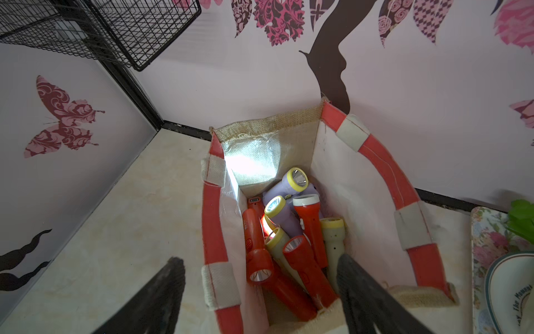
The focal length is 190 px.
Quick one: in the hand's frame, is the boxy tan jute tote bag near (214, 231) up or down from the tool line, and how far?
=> down: 3.0 inches
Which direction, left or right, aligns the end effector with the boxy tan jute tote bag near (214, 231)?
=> left
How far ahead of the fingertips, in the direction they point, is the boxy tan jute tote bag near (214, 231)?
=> about 3.7 inches
